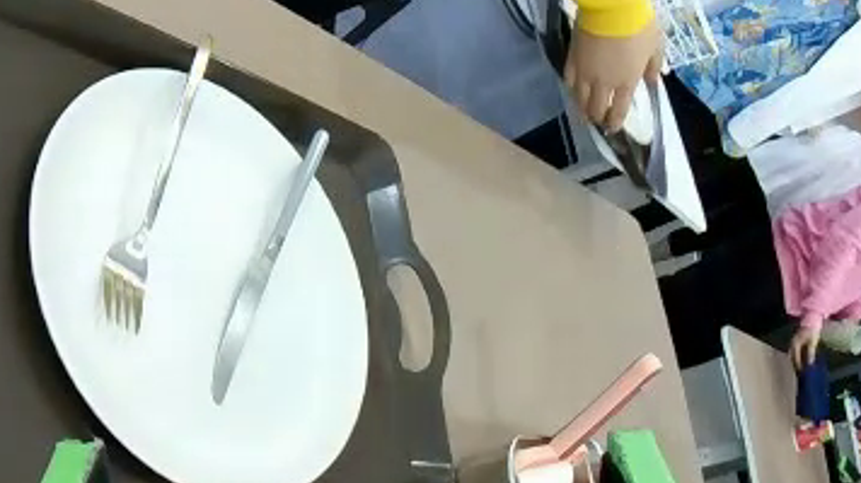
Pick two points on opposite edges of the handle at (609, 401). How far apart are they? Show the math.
True size ≈ 10.7 cm
Edge pixels: (555, 453), (655, 358)
Apparent size = √((655 − 555)² + (453 − 358)²) = 138 px
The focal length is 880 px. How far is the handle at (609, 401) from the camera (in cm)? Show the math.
Distance = focal length × true size / apparent size = 880 × 10.7 / 138 = 68.2 cm
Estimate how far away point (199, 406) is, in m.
0.460
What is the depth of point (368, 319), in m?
0.623
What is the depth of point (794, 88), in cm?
189.4
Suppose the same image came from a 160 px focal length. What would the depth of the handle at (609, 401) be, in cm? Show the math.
Distance = focal length × true size / apparent size = 160 × 10.7 / 138 = 12.4 cm
